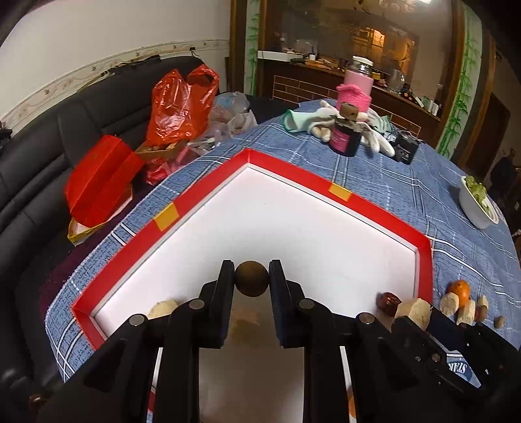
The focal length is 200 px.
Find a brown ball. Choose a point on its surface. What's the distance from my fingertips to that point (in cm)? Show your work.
Where the fingertips would meet: at (250, 265), depth ~ 13.1 cm
Brown ball: at (251, 279), depth ~ 11.3 cm
Ahead = object depth - fingertip depth = 11.3 - 13.1 = -1.8 cm
Right of the fingertips ~ 0.1 cm
Down from the fingertips ~ 0.4 cm
Straight-line distance = sqrt(ahead**2 + right**2 + down**2) = sqrt((-1.8)**2 + 0.1**2 + 0.4**2) = 1.8 cm
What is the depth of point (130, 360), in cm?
4.4
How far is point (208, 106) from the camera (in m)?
0.641
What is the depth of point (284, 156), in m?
0.285
